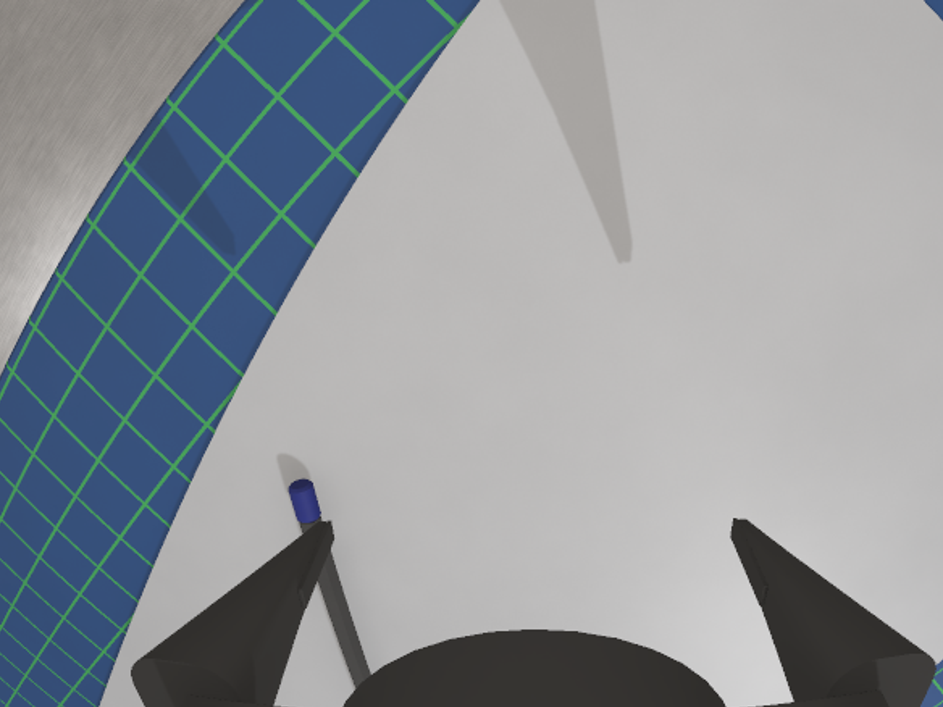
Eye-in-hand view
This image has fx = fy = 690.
- finger alignment to the pencil: left: 0.073 m and down: 0.054 m
- sideways move to the point at [866, 15]: right: 0.099 m
- in-hand camera vertical offset from the gripper's centerline to the point at [866, 15]: up: 0.139 m
- the point at [412, 134] L/R of the jaws: left
- the point at [741, 402] left-right offset from the gripper axis: right: 0.068 m
- tool tip to the pencil along axis: 0.043 m
- vertical aim offset for the point at [741, 402], gripper frame: up: 0.014 m
